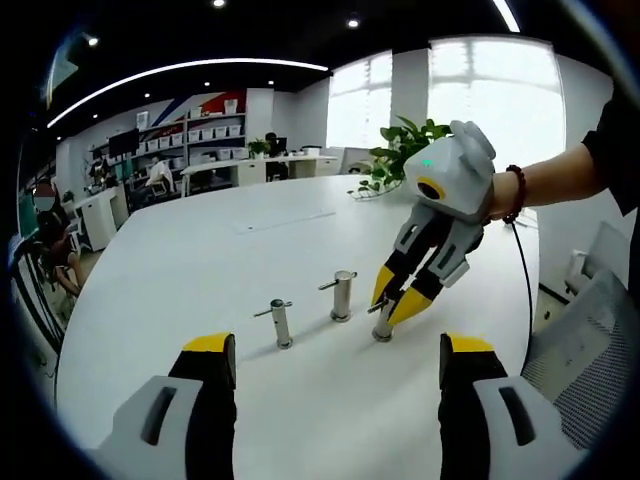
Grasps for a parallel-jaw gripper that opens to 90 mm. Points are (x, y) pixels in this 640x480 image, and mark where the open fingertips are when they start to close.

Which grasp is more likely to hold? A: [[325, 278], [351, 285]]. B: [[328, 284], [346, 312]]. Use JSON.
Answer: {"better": "B", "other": "finger_hits_object"}

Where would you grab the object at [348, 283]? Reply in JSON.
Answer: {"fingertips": [[328, 291], [356, 299]]}

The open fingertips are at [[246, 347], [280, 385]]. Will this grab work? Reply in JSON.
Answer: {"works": false, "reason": "misses"}

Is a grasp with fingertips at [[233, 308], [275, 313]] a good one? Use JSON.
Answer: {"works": false, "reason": "finger_hits_object"}

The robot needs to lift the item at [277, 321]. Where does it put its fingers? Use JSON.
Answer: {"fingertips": [[252, 323], [302, 325]]}

